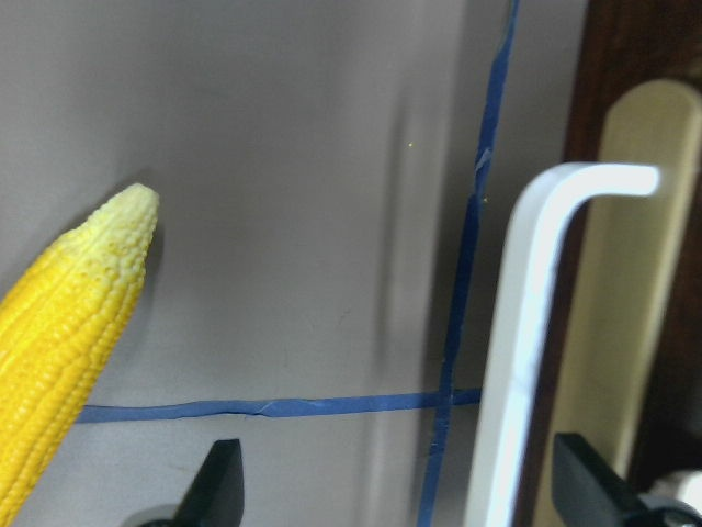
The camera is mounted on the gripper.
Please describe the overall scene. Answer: The view looks down on a grey surface marked with crossing strips of blue tape. Something yellow lies on the left, and on the right a pale, bent bar stands in front of a dark brown panel with a tan strip. Dark gripper fingertips show along the bottom edge.
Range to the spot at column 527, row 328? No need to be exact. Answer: The spot at column 527, row 328 is at a depth of 134 millimeters.
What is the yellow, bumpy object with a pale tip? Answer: It is an ear of corn, possibly a toy one.
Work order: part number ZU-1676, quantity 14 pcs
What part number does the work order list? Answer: ZU-1676
